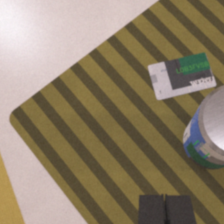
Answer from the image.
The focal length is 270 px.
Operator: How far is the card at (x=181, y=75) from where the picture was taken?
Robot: 377 millimetres from the camera.
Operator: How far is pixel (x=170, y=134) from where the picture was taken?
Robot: 355 millimetres from the camera.
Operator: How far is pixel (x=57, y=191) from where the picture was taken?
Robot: 351 millimetres from the camera.
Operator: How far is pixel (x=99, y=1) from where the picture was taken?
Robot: 430 millimetres from the camera.
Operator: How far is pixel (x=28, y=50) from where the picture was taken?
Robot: 418 millimetres from the camera.
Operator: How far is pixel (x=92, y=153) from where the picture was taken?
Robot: 360 millimetres from the camera.
